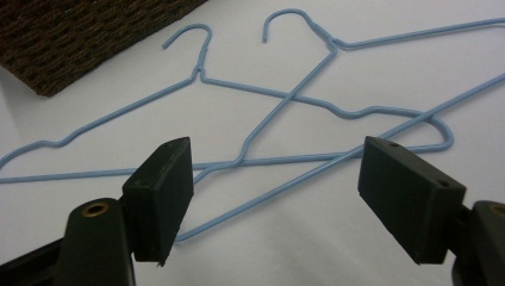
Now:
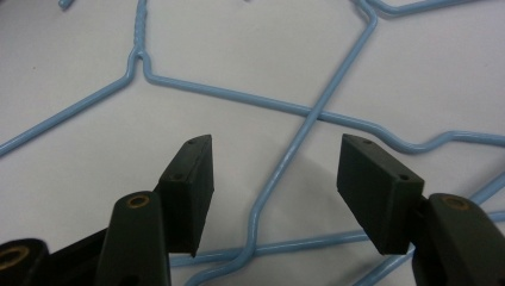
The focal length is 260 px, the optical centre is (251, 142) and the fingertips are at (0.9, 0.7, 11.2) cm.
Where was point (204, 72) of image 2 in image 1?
[233, 77]
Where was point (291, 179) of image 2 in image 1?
[272, 128]
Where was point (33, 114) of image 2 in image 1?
[138, 97]
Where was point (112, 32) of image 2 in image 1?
[186, 58]
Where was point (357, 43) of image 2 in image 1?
[324, 62]
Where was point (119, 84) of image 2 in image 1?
[185, 82]
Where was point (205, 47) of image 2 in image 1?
[236, 65]
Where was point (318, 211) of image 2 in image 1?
[287, 145]
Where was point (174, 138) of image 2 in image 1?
[211, 109]
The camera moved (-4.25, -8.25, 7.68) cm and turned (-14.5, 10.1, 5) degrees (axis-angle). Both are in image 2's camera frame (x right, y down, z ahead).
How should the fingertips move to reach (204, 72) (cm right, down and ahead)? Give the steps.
Match in image 1: (233, 77)
Lens distortion: small
Corrected for the turn = (233, 77) rotated by (14.5, -10.1, -5) degrees = (172, 1)
Disparity in y = 1 - 72 = -71 px
Pixels from centre = 1 - 142 = -141 px
Depth = (focal length * move down - pixels from centre * move ahead) / disparity = (260 * (-8.25) - (-141) * 7.68) / (-71) = (-2145 - (-1082.88)) / (-71) = -1062.12 / (-71) = 15.0 cm
Right of the camera = (x - centre x) * depth / focal length = (204 - 251) * 15.0 / 260 = -2.7 cm
Down from the camera = (y - centre y) * depth / focal length = (72 - 142) * 15.0 / 260 = -4.0 cm
Offset = (right, down, depth) - fingertips = (-2.7, -4.0, 15.0) - (0.9, 0.7, 11.2) = (-3.6, -4.7, 3.8) cm
Would the fingertips close on that exact spot? no
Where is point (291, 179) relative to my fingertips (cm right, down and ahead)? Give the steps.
Match in image 1: (272, 128)
Lens distortion: small
Corrected for the turn = (272, 128) rotated by (14.5, -10.1, -5) degrees = (221, 60)
Disparity in y = 60 - 179 = -119 px
Pixels from centre = 60 - 142 = -82 px
Depth = (focal length * move down - pixels from centre * move ahead) / disparity = (260 * (-8.25) - (-82) * 7.68) / (-119) = (-2145 - (-629.76)) / (-119) = -1515.24 / (-119) = 12.7 cm
Right of the camera = (x - centre x) * depth / focal length = (291 - 251) * 12.7 / 260 = 2.0 cm
Down from the camera = (y - centre y) * depth / focal length = (179 - 142) * 12.7 / 260 = 1.8 cm
Offset = (right, down, depth) - fingertips = (2.0, 1.8, 12.7) - (0.9, 0.7, 11.2) = (1.1, 1.1, 1.5) cm
Would the fingertips close on that exact spot? maybe
